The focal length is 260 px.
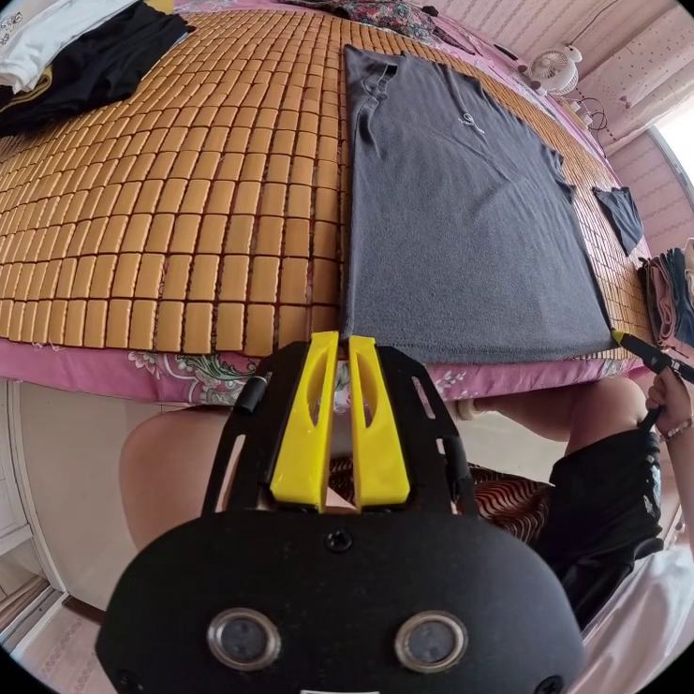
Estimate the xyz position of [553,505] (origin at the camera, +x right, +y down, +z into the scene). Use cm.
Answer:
(35.9, 28.2, 32.7)

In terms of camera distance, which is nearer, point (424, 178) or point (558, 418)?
point (424, 178)

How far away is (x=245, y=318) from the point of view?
0.718ft

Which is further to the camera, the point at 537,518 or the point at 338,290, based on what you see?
the point at 537,518

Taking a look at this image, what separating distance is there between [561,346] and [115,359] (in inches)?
21.87

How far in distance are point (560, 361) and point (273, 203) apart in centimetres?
46.9

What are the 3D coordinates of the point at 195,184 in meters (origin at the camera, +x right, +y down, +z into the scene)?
(-0.163, -0.171, 0.220)

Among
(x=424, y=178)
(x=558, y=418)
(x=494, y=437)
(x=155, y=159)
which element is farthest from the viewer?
(x=494, y=437)

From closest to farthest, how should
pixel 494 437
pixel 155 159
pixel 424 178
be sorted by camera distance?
1. pixel 155 159
2. pixel 424 178
3. pixel 494 437

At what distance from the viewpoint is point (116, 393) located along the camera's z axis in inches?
7.95

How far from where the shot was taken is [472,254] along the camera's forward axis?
29.3cm

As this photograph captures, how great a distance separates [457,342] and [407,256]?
106mm

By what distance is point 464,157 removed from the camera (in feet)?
1.097

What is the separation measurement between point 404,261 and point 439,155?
0.218 m

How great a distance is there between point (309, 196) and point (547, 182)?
22.15 inches

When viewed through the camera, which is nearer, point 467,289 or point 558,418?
point 467,289

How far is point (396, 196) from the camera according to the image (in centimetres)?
27.7

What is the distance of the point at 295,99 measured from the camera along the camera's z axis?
0.271 meters

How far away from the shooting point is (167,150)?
21.2 cm

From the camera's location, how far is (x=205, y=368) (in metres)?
0.216

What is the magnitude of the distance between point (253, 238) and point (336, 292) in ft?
0.320

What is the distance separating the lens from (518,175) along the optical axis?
0.378 metres

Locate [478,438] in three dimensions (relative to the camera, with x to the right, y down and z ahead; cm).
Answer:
(56.5, 40.2, 102.7)
